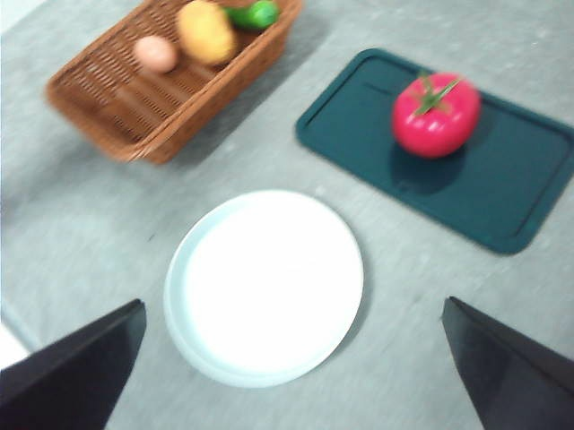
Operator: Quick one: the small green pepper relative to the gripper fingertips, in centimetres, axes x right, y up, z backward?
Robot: [-4.4, 25.4, -34.0]
